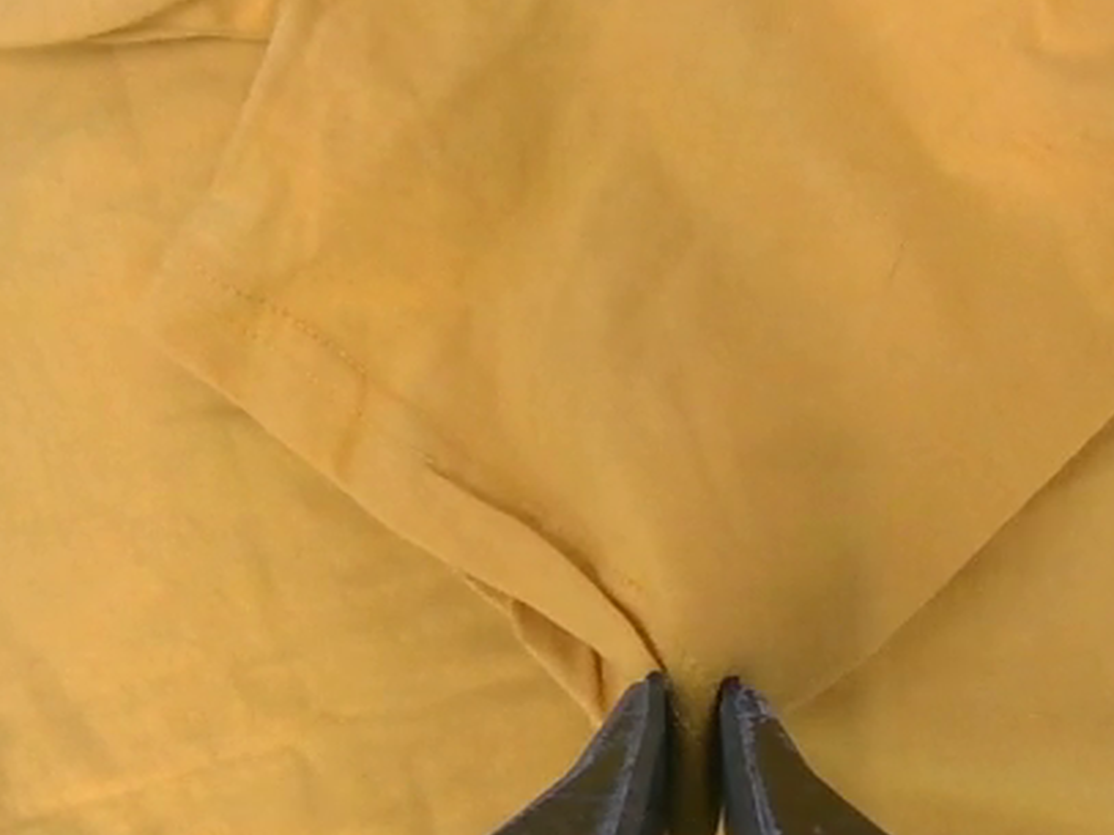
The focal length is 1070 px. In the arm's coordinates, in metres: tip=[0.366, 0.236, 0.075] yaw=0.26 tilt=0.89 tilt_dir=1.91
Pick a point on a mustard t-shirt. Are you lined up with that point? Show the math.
Mustard t-shirt: at (1005, 332)
Where the gripper would land if it went straight down: (715, 683)
Gap right in the picture ~ 0.051 m
Gap up in the picture ~ 0.062 m
Picture right, in the arm's axes = (cos(yaw), sin(yaw)) = (cos(0.26), sin(0.26)) = (0.966, 0.257)
Picture up, in the arm's axes = (-sin(yaw), cos(yaw)) = (-0.257, 0.966)
Move = gap right * picture right + gap up * picture up = 0.051 * (0.966, 0.257) + 0.062 * (-0.257, 0.966) = (0.033, 0.073) m
Target = tip + move = (0.366, 0.236) + (0.033, 0.073) = (0.399, 0.309) m
Length of the move = sqrt(0.033**2 + 0.073**2) = 0.080 m
Lined up (within 0.02 m)? 0.080 >= 0.02, so no
